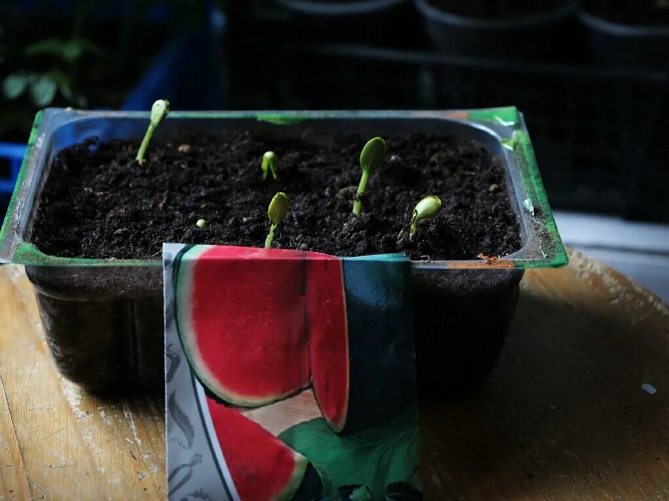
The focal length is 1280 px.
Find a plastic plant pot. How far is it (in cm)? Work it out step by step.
Location: (129, 291)
Edges: (0, 259), (560, 240)
Size in the image = sqrt((560 - 0)**2 + (259 - 240)**2) = 560 px
True size ~ 18.7 cm
Distance = focal length * true size / size in the image = 1280 * 18.7 / 560 = 42.7 cm
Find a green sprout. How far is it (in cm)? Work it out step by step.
Location: (368, 167)
Edges: (354, 212), (378, 137)
Size in the image = sqrt((378 - 354)**2 + (212 - 137)**2) = 79 px
True size ~ 2.8 cm
Distance = focal length * true size / size in the image = 1280 * 2.8 / 79 = 45.4 cm
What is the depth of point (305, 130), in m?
0.504
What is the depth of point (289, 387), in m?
0.404
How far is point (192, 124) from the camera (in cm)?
50.6
